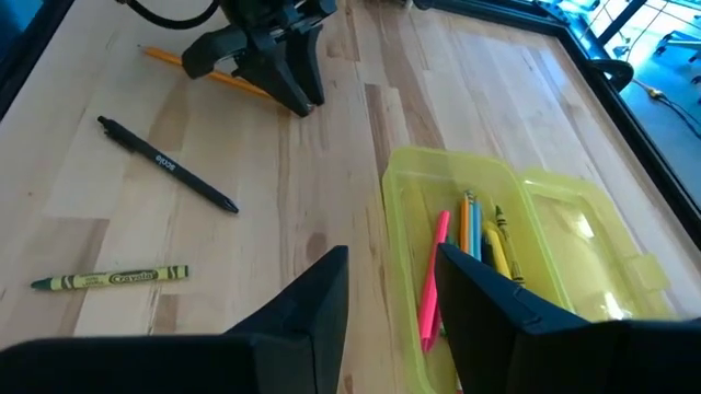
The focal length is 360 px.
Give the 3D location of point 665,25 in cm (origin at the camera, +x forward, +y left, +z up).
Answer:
(313.0, -273.1, 154.0)

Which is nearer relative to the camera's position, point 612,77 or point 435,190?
point 435,190

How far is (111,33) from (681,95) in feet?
12.951

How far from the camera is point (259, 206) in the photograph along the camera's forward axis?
0.304 metres

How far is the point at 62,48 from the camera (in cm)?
33.6

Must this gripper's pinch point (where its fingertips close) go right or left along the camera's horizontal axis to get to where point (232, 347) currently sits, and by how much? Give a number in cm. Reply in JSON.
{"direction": "left", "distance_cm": 2.3}

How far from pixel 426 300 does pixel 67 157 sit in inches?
12.23

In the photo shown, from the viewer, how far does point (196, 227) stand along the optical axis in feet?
0.914

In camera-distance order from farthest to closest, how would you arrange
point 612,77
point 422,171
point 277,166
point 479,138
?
point 612,77 > point 479,138 > point 422,171 > point 277,166

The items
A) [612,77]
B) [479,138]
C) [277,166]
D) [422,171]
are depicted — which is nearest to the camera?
[277,166]

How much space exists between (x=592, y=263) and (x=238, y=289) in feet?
1.169

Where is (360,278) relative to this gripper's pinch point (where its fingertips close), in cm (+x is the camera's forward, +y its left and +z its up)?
(18.5, 0.8, -4.7)

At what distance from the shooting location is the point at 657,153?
0.502 m

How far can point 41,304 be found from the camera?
22.3cm

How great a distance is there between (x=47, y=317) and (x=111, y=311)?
3.4 cm

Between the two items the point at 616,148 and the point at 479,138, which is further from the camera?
the point at 616,148

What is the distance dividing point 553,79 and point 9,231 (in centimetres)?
68.4

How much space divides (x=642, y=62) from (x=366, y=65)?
148.20 inches

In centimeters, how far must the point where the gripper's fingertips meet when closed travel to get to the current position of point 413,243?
22.2

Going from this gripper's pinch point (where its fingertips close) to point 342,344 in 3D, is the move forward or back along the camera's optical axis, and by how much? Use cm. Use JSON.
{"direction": "back", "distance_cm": 2.1}

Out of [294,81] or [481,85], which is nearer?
[294,81]

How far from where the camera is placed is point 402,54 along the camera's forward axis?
1.609 ft

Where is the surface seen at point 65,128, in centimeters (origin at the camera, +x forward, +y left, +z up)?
(29.3, 24.4, 5.9)

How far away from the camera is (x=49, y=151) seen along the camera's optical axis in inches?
10.94

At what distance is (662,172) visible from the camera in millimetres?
486

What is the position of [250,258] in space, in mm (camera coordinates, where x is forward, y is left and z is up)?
(277, 84, -47)

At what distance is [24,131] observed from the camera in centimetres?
28.1
